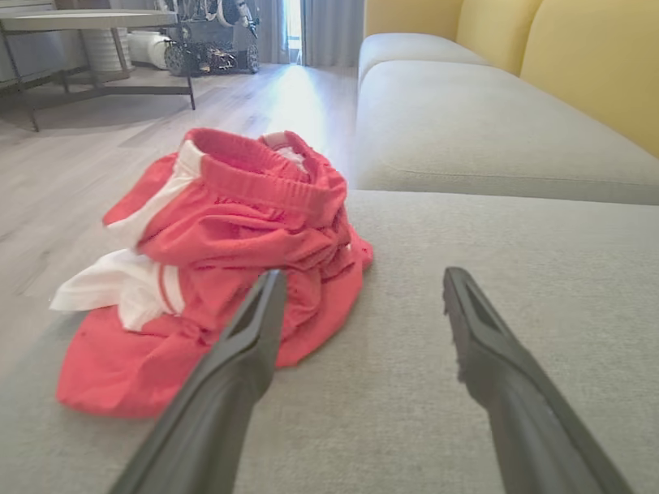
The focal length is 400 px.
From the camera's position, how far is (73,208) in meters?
1.235

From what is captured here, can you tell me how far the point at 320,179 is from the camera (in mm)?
248

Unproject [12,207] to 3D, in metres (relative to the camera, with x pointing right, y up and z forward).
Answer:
(-0.946, 0.119, 1.233)

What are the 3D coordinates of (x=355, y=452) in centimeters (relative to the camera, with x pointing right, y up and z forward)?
(1.4, -10.5, 20.1)

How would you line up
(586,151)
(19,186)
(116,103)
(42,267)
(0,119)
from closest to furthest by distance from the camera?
(586,151) → (42,267) → (19,186) → (0,119) → (116,103)

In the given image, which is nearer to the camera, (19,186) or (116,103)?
(19,186)

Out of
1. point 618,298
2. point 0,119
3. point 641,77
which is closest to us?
point 618,298

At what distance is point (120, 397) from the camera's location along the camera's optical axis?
0.671 feet

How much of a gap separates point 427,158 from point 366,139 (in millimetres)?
193

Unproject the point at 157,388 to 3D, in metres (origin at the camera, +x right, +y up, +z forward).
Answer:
(-0.089, -0.074, 0.211)

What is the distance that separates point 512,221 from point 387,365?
236 mm

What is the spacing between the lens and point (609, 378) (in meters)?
0.225

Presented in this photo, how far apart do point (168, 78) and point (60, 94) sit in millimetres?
771

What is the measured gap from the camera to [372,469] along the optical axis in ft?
0.637

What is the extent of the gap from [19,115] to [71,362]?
7.841 ft

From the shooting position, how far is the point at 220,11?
300.2 centimetres

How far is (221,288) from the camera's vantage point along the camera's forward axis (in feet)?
0.704

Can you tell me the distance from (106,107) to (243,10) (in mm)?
1454

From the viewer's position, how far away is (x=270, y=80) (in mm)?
2909

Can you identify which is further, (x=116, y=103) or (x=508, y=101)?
(x=116, y=103)

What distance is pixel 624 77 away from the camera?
84.9cm

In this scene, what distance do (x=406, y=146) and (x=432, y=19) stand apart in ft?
7.721

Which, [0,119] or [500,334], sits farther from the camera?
[0,119]
